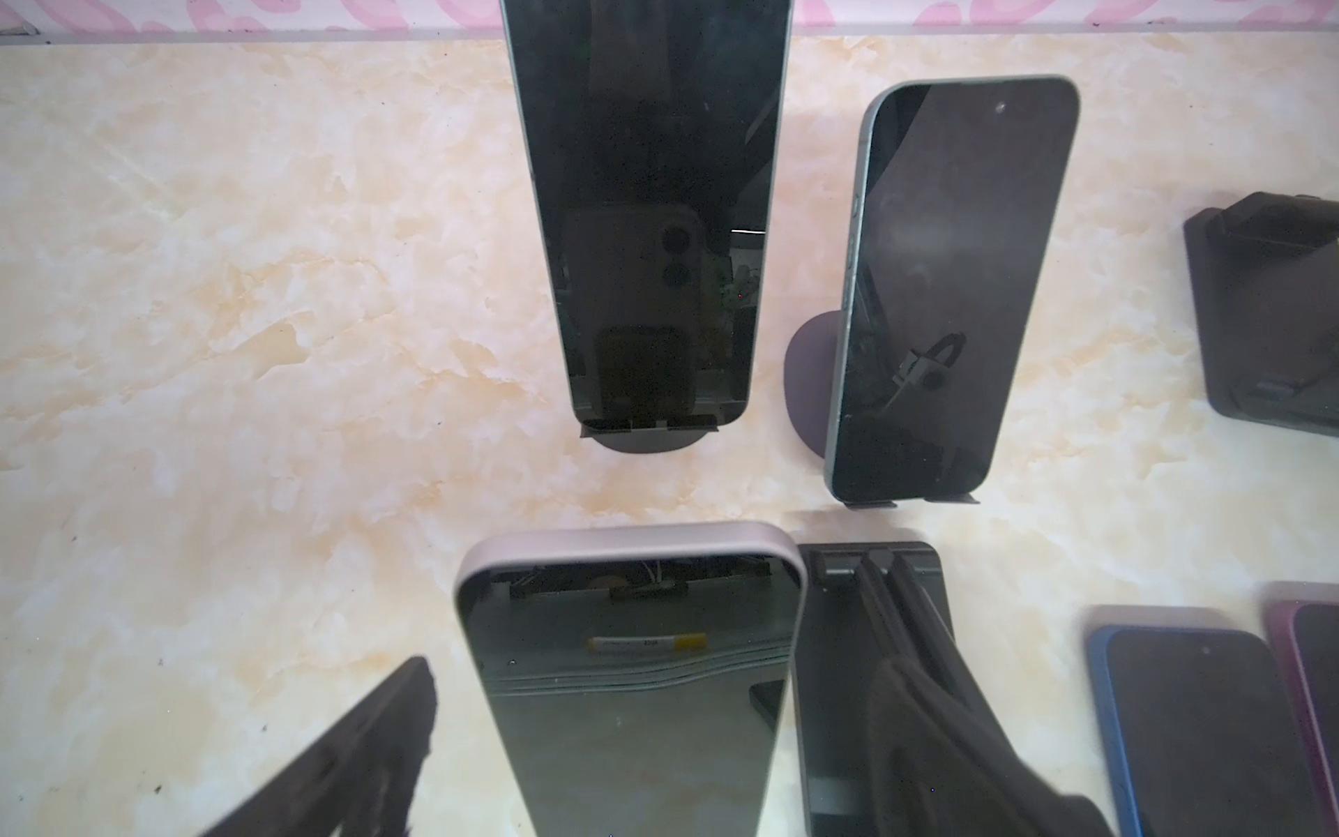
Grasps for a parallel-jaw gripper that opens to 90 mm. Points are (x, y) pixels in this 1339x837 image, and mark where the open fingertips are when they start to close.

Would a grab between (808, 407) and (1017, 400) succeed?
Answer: Yes

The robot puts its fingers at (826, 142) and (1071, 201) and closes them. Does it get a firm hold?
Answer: Yes

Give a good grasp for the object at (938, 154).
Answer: [[810, 342], [1039, 331]]

